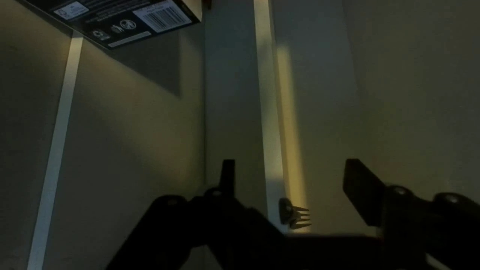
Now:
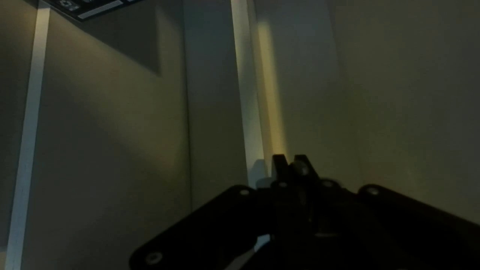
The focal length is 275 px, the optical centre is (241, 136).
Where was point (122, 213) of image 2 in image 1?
hidden
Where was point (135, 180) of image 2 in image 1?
[149, 201]
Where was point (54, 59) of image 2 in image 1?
[83, 84]
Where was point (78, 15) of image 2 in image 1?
[108, 44]
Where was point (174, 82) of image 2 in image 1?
[192, 105]
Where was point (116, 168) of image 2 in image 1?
[132, 189]
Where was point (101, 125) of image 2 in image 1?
[121, 147]
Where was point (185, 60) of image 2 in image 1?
[204, 83]
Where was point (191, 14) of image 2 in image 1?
[212, 40]
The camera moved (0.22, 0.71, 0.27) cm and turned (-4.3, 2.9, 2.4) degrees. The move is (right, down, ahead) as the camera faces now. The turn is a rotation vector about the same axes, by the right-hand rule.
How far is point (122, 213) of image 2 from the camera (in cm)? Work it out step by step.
In image 1: hidden, so can't triangulate
Depth ≈ 33.0 cm
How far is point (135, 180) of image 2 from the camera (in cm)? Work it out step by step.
In image 1: (149, 201)
Lens distortion: small
Corrected for the turn = (149, 201) rotated by (4.3, -2.9, -2.4) degrees = (137, 185)
Parallax in y = 185 - 180 = 5 px, too small to triangulate
Depth ≈ 37.0 cm
